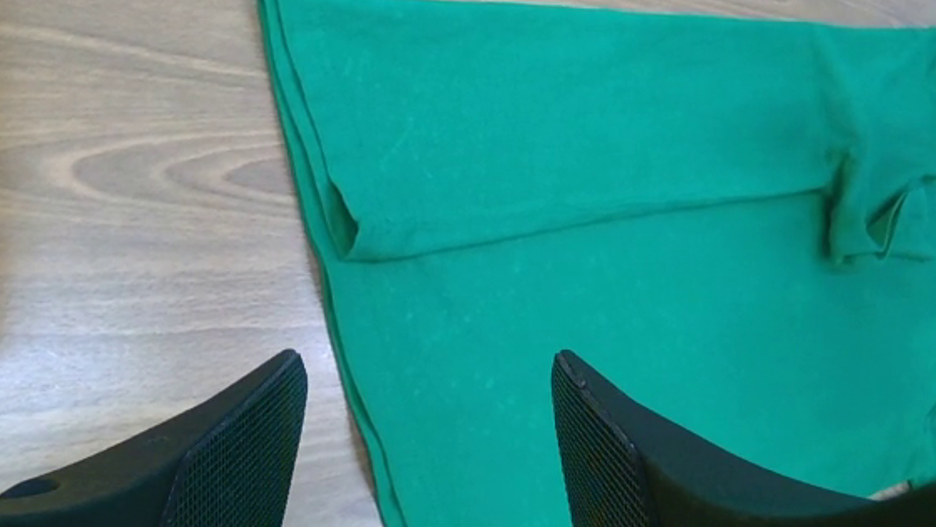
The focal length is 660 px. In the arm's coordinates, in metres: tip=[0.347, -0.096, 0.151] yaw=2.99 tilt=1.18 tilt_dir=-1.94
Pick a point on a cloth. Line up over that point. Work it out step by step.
Cloth: at (721, 208)
Spot straight below the gripper: (279, 397)
Error right in the image: about 0.278 m
Error up in the image: about 0.128 m
Image right, in the arm's axes = (cos(yaw), sin(yaw)) = (cos(2.99), sin(2.99)) = (-0.989, 0.151)
Image up, in the arm's axes = (-sin(yaw), cos(yaw)) = (-0.151, -0.989)
Move = error right * image right + error up * image up = 0.278 * (-0.989, 0.151) + 0.128 * (-0.151, -0.989) = (-0.294, -0.085) m
Goal = tip + move = (0.347, -0.096) + (-0.294, -0.085) = (0.053, -0.181) m
Distance to move = sqrt((-0.294)^2 + (-0.085)^2) = 0.306 m
Already lined up (within 0.02 m)? 0.306 >= 0.02, so no
